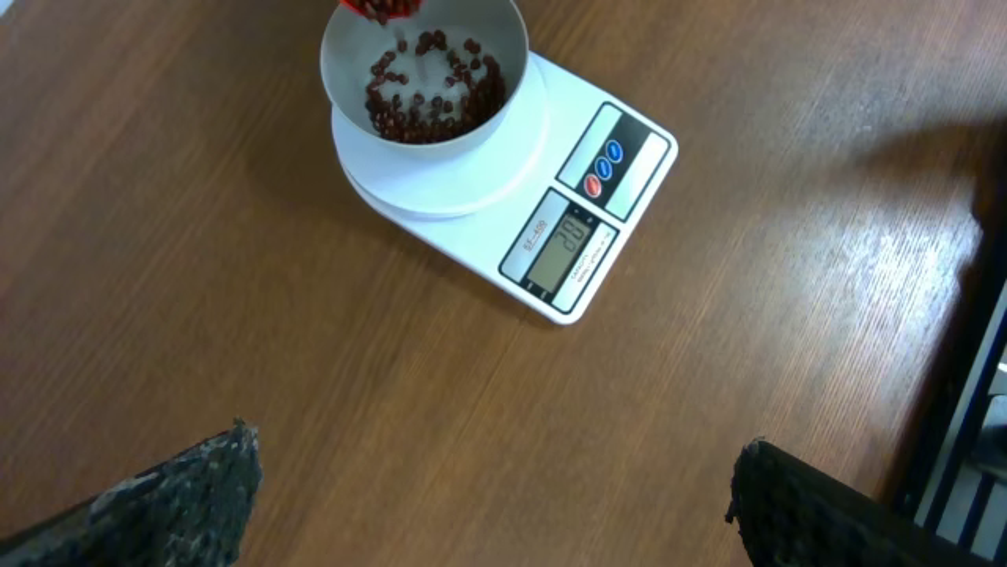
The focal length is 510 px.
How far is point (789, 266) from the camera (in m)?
0.348
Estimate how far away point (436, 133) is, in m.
0.327
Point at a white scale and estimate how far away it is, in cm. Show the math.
Location: (529, 205)
Opposite edges: (435, 248), (550, 63)
Apparent span = sqrt((550 - 435)^2 + (248 - 63)^2) = 218 px
Actual span: about 15.2 cm
Depth = focal length * actual span / apparent span = 510 * 15.2 / 218 = 35.6 cm
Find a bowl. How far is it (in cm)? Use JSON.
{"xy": [351, 55], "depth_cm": 31.7}
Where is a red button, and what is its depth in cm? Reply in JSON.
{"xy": [592, 183], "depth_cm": 34.4}
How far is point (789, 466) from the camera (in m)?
0.083
